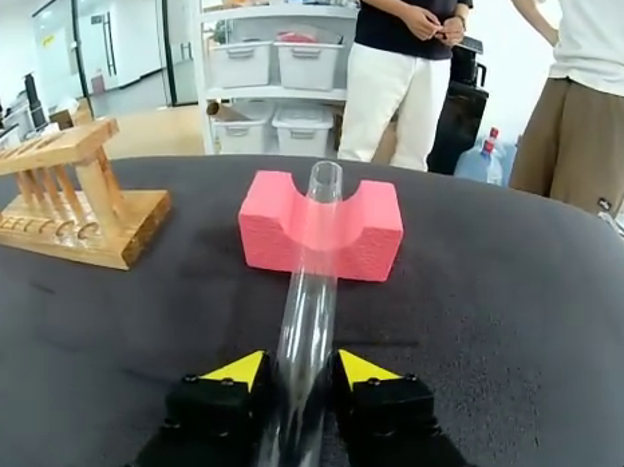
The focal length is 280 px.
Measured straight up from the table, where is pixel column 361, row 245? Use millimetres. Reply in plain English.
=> It's 25 mm up.
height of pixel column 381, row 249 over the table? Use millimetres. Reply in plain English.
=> It's 25 mm up.
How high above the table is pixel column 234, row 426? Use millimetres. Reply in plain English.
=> It's 43 mm up.
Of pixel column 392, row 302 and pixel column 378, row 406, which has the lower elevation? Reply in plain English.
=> Pixel column 392, row 302 is lower.
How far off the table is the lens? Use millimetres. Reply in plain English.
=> It's 120 mm up.
